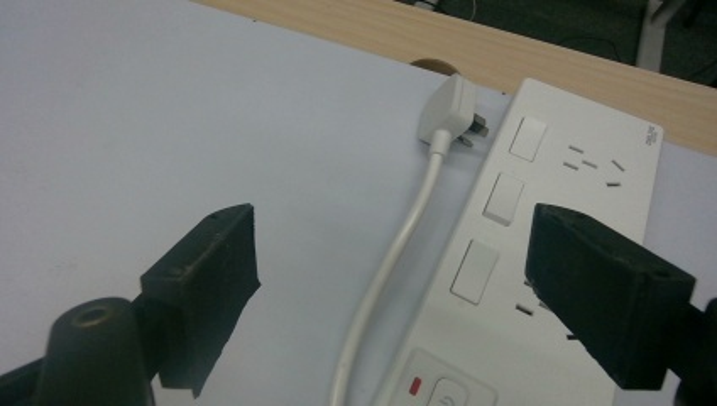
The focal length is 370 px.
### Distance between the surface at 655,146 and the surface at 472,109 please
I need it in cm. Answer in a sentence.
The distance from the surface at 655,146 to the surface at 472,109 is 10.7 cm.

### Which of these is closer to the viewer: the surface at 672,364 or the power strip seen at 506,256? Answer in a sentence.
Between the surface at 672,364 and the power strip seen at 506,256, the one that comes first in depth is the surface at 672,364.

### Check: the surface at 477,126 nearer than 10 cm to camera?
No.

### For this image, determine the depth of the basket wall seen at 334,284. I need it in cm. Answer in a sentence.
This photo doesn't show any basket wall.

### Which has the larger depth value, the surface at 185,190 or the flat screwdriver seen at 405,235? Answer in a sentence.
There isn't a flat screwdriver in this view.

